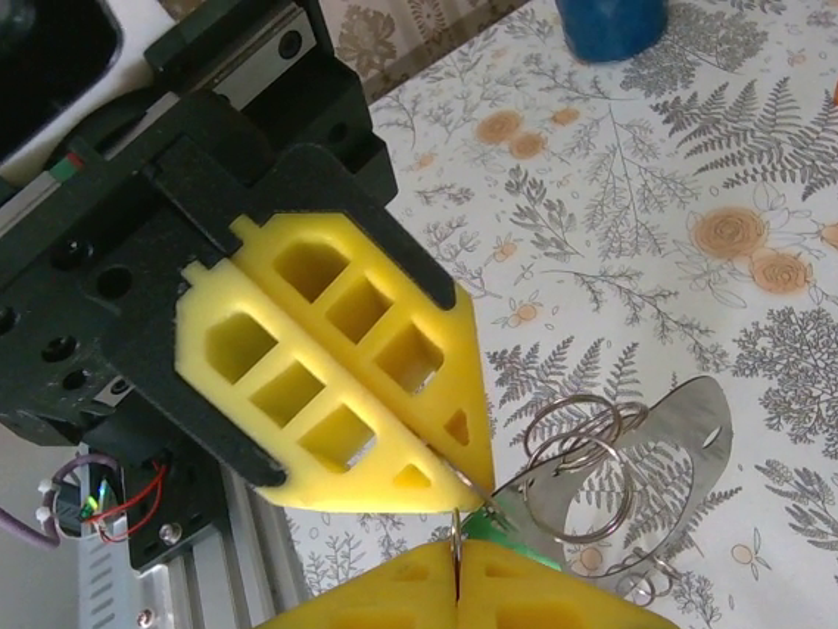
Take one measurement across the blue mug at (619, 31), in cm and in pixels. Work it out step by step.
Physical size ≈ 7.7 cm
Edge pixels: (564, 31), (663, 31)
Size in the image = 663 - 564 = 99 px
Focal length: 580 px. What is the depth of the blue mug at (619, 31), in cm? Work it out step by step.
Distance = focal length × physical size / size in the image = 580 × 7.7 / 99 = 45.1 cm
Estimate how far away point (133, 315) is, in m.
0.095
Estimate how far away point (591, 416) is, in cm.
31.5
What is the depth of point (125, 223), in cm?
10.1
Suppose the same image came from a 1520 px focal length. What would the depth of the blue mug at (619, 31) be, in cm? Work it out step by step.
Distance = focal length × physical size / size in the image = 1520 × 7.7 / 99 = 118.2 cm
